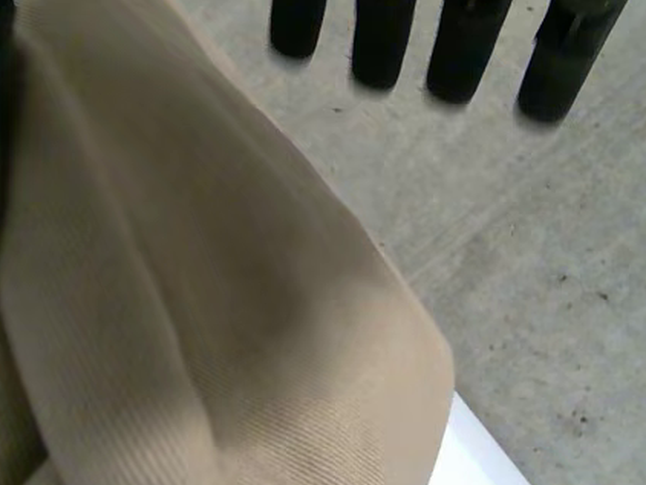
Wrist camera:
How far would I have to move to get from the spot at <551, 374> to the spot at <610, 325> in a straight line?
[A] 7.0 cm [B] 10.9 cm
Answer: [A]
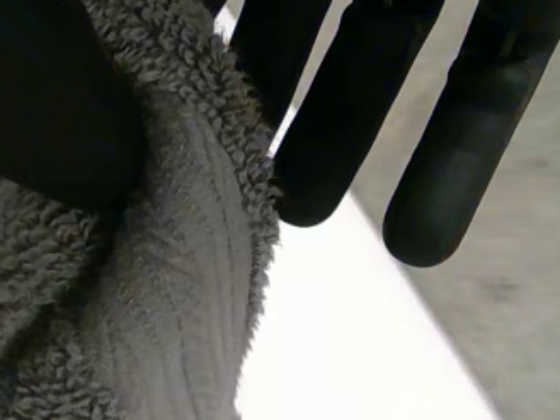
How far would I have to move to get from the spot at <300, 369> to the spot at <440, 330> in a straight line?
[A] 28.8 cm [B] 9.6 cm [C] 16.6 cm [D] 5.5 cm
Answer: [A]
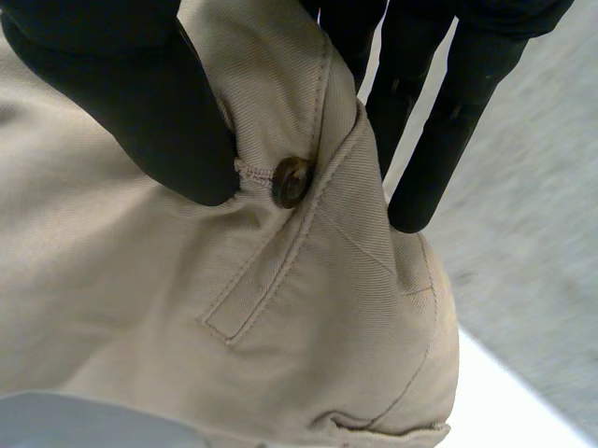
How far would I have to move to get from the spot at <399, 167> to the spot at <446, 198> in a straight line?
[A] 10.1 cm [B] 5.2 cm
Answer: [A]
